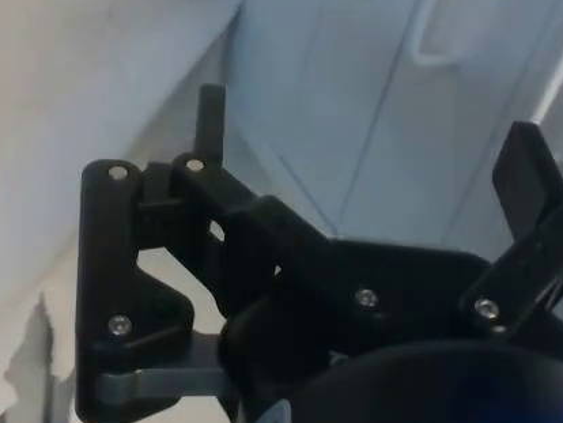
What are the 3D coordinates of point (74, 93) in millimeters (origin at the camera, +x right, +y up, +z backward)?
(-133, 76, -530)

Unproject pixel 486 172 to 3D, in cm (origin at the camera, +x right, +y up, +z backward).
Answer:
(8.4, 1.6, -34.7)

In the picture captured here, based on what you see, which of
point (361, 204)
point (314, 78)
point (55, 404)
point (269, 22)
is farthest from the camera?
point (55, 404)

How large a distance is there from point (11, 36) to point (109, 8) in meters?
0.061

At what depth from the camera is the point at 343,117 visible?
443 millimetres

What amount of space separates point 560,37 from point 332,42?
0.527 feet

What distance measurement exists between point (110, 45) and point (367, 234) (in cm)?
21.2

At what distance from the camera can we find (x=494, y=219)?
34.5 centimetres

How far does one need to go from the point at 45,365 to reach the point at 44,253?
0.139 meters

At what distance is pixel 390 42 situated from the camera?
40.1 centimetres

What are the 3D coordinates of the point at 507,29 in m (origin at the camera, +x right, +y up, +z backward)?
(0.088, 0.071, -0.330)

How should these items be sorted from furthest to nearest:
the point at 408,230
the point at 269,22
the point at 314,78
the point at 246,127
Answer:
the point at 246,127
the point at 269,22
the point at 314,78
the point at 408,230

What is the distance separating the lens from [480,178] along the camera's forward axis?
1.150 feet

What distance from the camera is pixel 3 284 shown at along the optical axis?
59.4 cm

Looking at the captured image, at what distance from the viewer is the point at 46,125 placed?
1.758 ft

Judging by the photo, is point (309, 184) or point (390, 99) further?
point (309, 184)

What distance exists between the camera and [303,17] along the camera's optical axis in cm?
47.3

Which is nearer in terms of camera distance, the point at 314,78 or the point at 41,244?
the point at 314,78

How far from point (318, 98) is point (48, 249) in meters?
0.240

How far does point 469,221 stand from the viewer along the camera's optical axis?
360 mm

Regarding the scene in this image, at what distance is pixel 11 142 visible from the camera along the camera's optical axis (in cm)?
53.5

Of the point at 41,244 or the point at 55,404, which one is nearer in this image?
the point at 41,244

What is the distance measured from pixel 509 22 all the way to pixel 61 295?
0.420 meters
